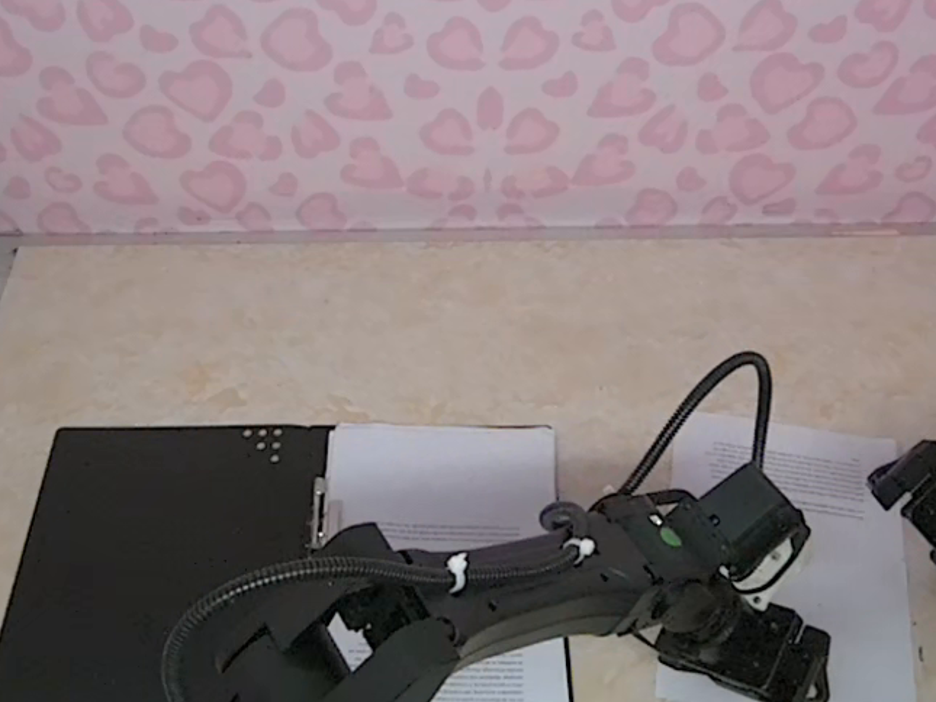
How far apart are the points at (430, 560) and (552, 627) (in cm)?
10.0
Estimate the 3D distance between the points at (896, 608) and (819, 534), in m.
0.092
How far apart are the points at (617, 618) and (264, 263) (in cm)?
68.2
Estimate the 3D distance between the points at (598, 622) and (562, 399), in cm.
44.3
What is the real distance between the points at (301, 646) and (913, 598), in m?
0.623
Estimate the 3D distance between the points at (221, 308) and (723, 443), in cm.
54.3
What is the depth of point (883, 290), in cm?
118.3
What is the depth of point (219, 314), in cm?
117.4
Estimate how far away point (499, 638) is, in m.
0.595
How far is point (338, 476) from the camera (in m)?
1.020
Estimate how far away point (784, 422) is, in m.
1.076
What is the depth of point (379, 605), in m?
0.581
